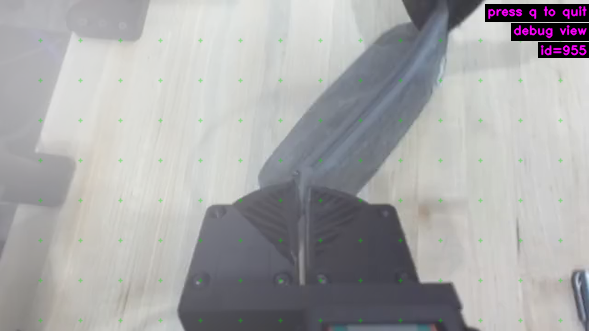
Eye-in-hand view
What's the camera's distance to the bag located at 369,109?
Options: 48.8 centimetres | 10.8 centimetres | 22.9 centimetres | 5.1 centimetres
22.9 centimetres
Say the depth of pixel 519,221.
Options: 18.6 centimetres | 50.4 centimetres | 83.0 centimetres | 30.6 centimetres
30.6 centimetres
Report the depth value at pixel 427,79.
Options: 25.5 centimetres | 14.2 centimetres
25.5 centimetres
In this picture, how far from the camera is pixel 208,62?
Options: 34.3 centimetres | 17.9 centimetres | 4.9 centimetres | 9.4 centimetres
34.3 centimetres
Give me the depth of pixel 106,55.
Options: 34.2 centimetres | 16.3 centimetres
34.2 centimetres
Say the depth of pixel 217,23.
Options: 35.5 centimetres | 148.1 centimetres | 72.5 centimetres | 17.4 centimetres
35.5 centimetres
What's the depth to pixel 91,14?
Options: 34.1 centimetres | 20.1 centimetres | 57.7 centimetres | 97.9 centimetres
34.1 centimetres
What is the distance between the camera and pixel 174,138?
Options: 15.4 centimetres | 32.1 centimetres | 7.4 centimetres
32.1 centimetres
